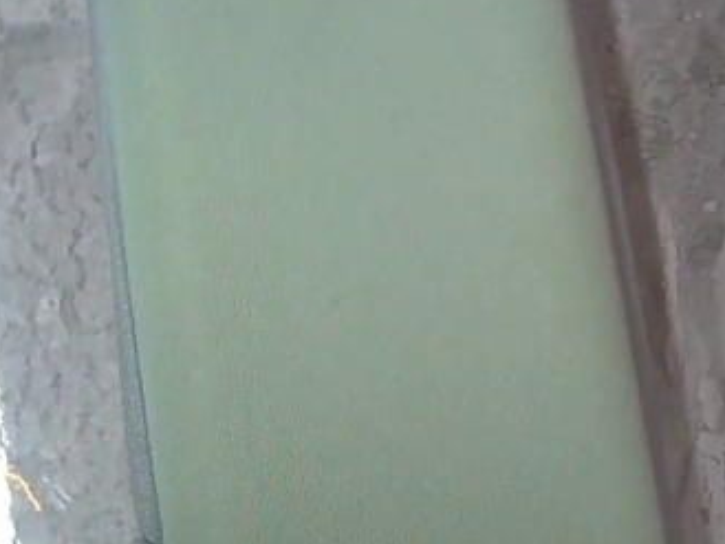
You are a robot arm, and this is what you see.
Which is the closer of the two, the spot at pixel (675,379) or the spot at pixel (252,525)?
the spot at pixel (252,525)
How much depth separates the spot at pixel (247,542) from the spot at pixel (62,311)? A rough figure will do. Spell it out.
five centimetres
Roughly how far is the spot at pixel (247,542) from the spot at pixel (261,45) in the actual scene? A rough figure will do. Spell it out.
seven centimetres
How far back from the lens is the spot at pixel (468,309)? A rough figure will do. Spell it out.
eleven centimetres
How far is the spot at pixel (512,476) from where the picture was taken? A rough figure will do. Spell it out.
eleven centimetres
How far from the camera would you say the spot at pixel (261,45) is? A rough figure will do. Spell it out.
twelve centimetres
